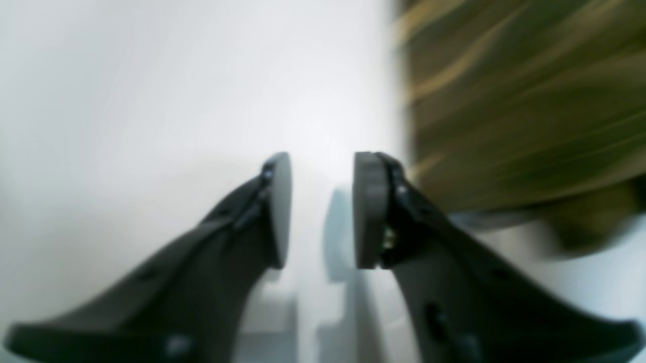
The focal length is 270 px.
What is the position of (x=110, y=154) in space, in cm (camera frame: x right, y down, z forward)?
(-9.8, -1.3, 12.2)

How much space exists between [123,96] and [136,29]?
0.110ft

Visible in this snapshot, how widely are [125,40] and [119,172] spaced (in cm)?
6.3

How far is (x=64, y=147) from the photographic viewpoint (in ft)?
0.395

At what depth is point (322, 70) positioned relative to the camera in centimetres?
13.4

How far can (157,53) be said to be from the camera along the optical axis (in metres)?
0.128

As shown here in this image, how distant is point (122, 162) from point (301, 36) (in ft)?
0.333

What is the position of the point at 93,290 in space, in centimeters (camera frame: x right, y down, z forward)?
(-10.2, 4.6, 11.8)

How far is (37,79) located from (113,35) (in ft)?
0.128

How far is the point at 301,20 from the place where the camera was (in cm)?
13.5

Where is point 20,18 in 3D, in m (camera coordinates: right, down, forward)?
(-0.146, -0.079, 0.126)

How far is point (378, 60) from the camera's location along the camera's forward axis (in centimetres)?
13.8

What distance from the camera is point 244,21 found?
0.132 metres

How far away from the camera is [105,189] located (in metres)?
0.120

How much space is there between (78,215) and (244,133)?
0.079 meters

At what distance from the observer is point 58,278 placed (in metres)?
0.115

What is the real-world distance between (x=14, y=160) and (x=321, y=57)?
0.478 ft

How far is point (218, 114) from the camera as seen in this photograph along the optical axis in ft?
0.418
